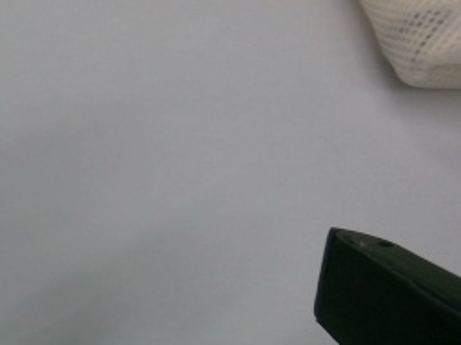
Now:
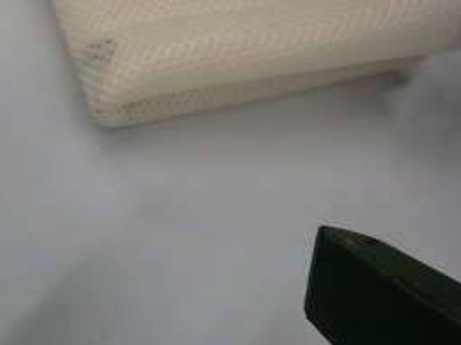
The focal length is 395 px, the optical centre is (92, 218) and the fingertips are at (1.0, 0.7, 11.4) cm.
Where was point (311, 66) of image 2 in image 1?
out of view
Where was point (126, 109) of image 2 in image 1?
[437, 70]
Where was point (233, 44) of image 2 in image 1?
out of view
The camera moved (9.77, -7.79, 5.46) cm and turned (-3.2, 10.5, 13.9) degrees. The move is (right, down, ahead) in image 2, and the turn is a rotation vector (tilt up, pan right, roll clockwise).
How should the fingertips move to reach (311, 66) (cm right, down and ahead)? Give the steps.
Same point in image 1: out of view, so can't triangulate
Estimated depth ~ 17.6 cm
Right of the camera = (x - centre x) * depth / focal length = (311 - 92) * 17.6 / 395 = 9.8 cm
Down from the camera = (y - centre y) * depth / focal length = (66 - 218) * 17.6 / 395 = -6.8 cm
Offset = (right, down, depth) - fingertips = (9.8, -6.8, 17.6) - (1.0, 0.7, 11.4) = (8.8, -7.5, 6.2) cm
Would closing now pinch that exact spot? no
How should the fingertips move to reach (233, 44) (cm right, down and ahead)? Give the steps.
Same point in image 1: out of view, so can't triangulate
Estimated depth ~ 16.3 cm
Right of the camera = (x - centre x) * depth / focal length = (233 - 92) * 16.3 / 395 = 5.8 cm
Down from the camera = (y - centre y) * depth / focal length = (44 - 218) * 16.3 / 395 = -7.2 cm
Offset = (right, down, depth) - fingertips = (5.8, -7.2, 16.3) - (1.0, 0.7, 11.4) = (4.8, -7.9, 4.9) cm
Would closing now pinch that exact spot? no
